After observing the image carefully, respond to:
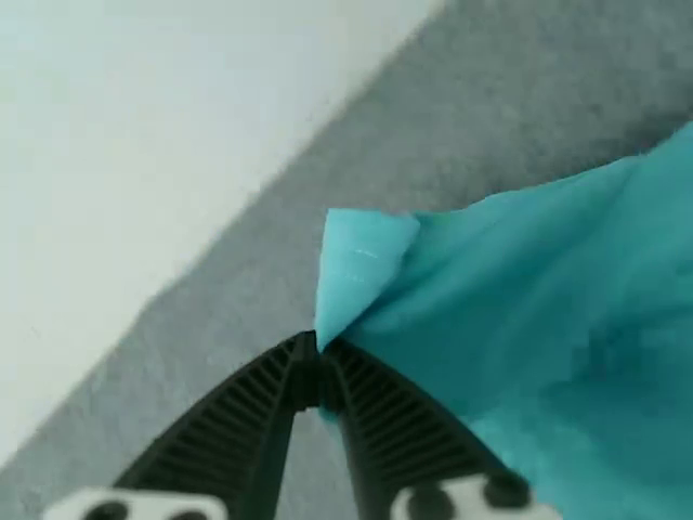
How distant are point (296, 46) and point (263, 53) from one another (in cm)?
2.4

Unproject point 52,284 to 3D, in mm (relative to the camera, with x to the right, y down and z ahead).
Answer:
(-214, 17, 359)

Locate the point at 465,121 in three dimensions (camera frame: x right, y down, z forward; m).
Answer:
(0.077, -0.089, 0.313)

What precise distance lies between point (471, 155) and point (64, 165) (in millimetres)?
255

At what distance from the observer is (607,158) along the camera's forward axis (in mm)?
256

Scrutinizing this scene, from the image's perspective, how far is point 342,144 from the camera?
0.362 m

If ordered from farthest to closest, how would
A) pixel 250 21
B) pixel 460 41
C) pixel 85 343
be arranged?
pixel 85 343, pixel 460 41, pixel 250 21

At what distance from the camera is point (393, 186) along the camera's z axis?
0.323 m

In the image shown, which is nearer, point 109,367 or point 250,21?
point 250,21

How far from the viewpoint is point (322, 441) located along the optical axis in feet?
0.922

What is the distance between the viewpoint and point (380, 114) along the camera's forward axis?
354mm

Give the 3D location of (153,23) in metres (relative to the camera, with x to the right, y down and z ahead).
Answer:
(-0.112, -0.139, 0.286)

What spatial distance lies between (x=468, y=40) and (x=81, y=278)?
329 millimetres

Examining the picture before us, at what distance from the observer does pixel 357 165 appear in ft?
1.137

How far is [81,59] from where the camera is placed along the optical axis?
0.912 ft

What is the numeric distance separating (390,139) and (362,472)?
0.283 metres

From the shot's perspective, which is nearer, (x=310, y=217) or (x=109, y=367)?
(x=310, y=217)

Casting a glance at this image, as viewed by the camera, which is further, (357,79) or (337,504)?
(357,79)

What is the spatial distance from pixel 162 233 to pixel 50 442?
8.29 inches

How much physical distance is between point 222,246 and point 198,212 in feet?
0.106

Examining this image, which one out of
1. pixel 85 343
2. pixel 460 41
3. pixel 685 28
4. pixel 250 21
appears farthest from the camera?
pixel 85 343

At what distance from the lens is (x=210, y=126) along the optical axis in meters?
0.343

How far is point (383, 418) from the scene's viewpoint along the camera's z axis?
97 mm
